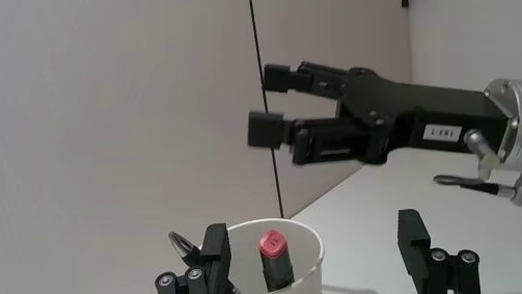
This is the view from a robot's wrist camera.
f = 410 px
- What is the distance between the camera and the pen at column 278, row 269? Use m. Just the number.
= 0.220
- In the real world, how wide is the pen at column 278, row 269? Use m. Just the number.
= 0.015
